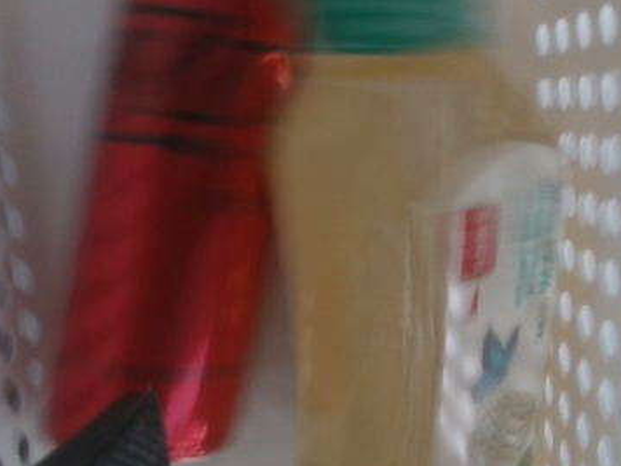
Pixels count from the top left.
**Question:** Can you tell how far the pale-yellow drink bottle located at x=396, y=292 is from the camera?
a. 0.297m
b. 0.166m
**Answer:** b

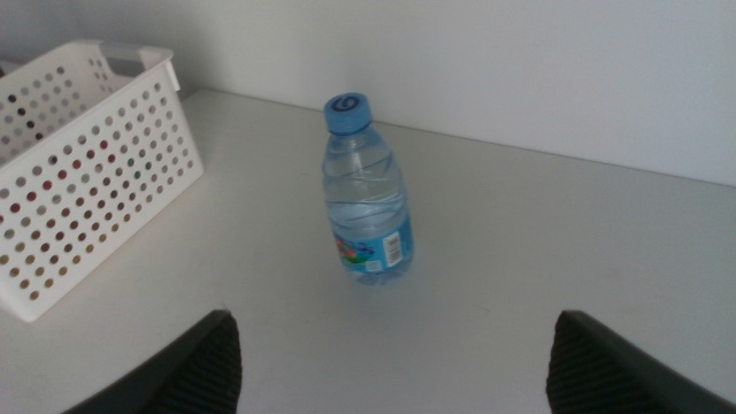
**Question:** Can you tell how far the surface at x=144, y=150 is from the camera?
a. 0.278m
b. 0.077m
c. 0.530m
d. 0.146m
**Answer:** c

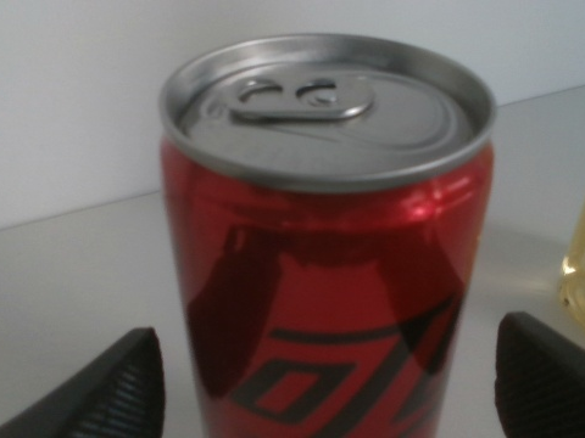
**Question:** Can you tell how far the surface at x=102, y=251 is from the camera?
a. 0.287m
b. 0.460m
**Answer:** a

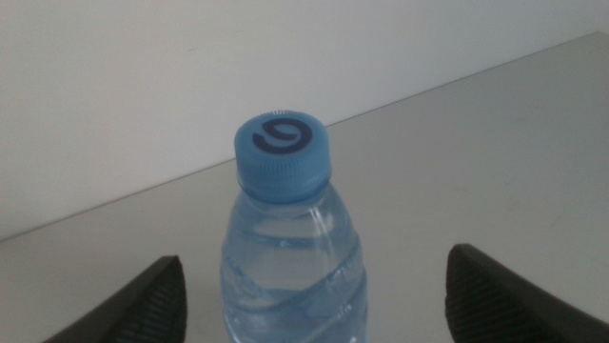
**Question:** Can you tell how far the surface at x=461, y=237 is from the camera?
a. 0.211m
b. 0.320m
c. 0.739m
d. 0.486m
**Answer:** b

